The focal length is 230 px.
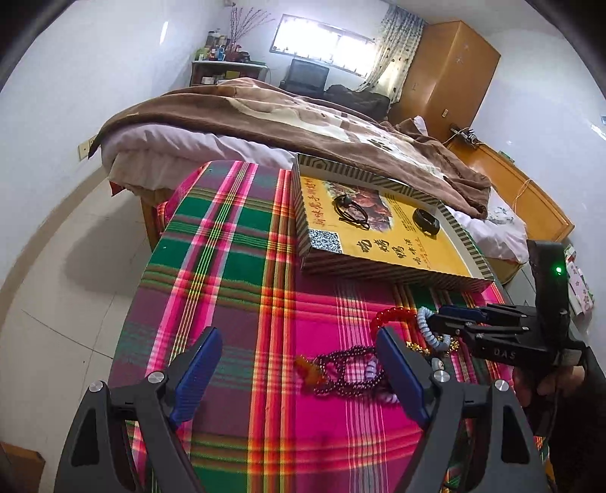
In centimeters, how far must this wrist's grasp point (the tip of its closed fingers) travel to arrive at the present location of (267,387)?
5.8

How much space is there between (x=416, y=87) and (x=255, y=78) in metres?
1.631

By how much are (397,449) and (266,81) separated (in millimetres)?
2823

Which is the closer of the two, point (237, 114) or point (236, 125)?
point (236, 125)

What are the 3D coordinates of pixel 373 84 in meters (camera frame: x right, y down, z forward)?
(0.825, -2.045, 1.954)

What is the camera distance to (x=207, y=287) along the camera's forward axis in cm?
18.7

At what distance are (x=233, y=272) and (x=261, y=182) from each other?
175 millimetres

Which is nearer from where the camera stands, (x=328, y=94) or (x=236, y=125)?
(x=236, y=125)

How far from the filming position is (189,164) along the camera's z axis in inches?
19.19

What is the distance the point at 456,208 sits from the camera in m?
0.764

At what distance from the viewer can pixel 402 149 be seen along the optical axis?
1.149m

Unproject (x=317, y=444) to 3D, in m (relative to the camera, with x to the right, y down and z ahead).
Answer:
(0.011, 0.122, 0.125)

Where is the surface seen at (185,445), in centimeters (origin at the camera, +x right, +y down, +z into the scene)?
(-7.3, 11.3, 10.0)

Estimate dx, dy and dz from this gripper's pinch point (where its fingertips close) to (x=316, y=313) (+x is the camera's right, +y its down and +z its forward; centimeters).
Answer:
(1.4, 0.7, 7.2)

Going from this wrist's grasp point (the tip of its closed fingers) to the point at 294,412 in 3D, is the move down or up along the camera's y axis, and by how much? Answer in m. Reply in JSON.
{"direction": "down", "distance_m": 0.067}

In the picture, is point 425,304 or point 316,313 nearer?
point 316,313

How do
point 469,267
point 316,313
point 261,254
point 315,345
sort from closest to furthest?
1. point 315,345
2. point 316,313
3. point 261,254
4. point 469,267

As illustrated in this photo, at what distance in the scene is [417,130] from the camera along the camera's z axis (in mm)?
1575

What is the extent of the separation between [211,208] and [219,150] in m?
0.320

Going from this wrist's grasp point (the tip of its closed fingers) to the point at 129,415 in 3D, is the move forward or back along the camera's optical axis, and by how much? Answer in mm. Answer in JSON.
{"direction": "back", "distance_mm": 77}

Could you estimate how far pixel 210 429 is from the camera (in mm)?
114

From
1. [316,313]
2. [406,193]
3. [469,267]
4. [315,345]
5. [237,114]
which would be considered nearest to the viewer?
[315,345]

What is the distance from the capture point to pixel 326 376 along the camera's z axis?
0.512 ft

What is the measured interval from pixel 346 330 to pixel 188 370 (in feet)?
0.487

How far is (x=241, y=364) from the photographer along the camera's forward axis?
0.501 ft

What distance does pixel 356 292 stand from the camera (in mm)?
232

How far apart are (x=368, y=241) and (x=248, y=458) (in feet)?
0.874
